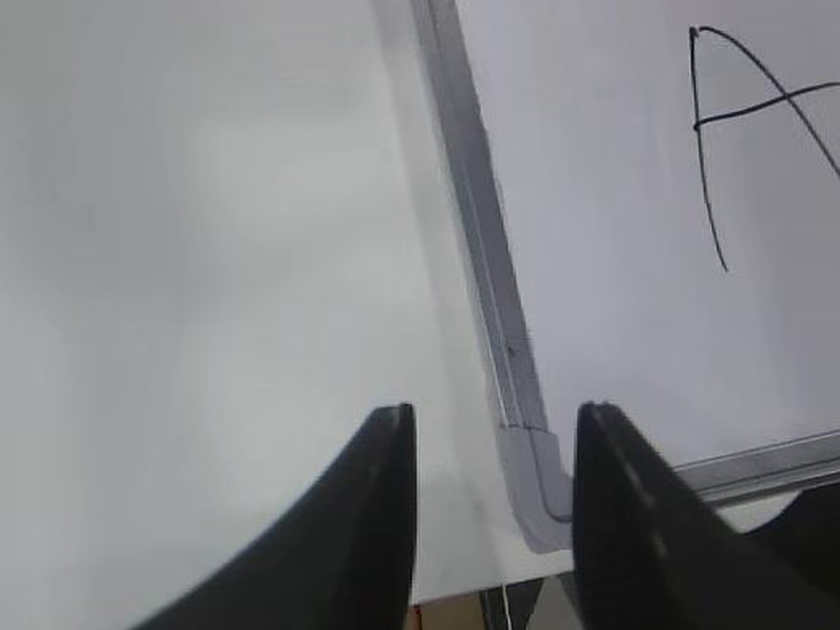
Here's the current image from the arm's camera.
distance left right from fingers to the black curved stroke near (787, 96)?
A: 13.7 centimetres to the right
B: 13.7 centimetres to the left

A: 13.7 centimetres to the right

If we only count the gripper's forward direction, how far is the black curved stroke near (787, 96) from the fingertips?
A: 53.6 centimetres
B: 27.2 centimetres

B: 27.2 centimetres

